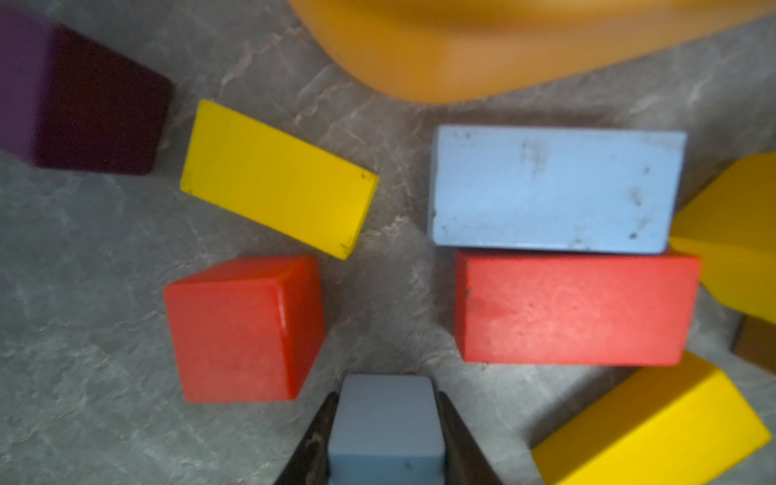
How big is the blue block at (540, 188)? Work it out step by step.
Real span ≈ 6.1 cm
Edges: (431, 185), (675, 193)
Span in the image = √((675 − 431)² + (193 − 185)²) = 244 px
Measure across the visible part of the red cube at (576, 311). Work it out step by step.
Real span ≈ 3.0 cm
Edges: (576, 364), (578, 254)
Span in the image = √((578 − 576)² + (364 − 254)²) = 110 px
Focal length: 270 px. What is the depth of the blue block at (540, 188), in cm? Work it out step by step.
Distance = focal length × real span / span in the image = 270 × 6.1 / 244 = 6.8 cm
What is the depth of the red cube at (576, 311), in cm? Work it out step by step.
Distance = focal length × real span / span in the image = 270 × 3.0 / 110 = 7.4 cm
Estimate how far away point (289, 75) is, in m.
0.081
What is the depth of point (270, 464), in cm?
10.5
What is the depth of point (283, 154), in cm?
7.2
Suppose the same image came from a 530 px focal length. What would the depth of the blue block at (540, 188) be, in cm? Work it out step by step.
Distance = focal length × real span / span in the image = 530 × 6.1 / 244 = 13.2 cm
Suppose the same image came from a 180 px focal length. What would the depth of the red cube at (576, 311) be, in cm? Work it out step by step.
Distance = focal length × real span / span in the image = 180 × 3.0 / 110 = 4.9 cm
